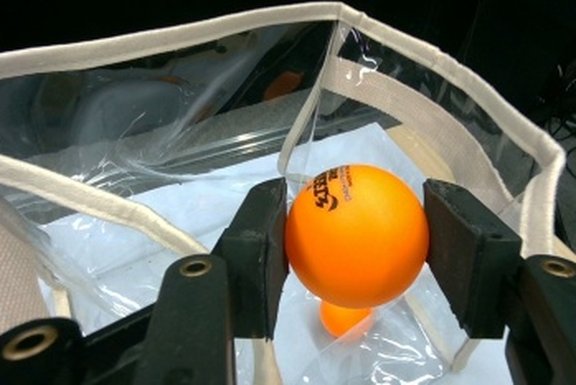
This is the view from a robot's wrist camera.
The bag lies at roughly 20.6 cm from the camera.
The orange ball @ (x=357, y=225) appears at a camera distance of 8.6 cm.
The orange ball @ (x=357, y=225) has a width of 3.6 cm.
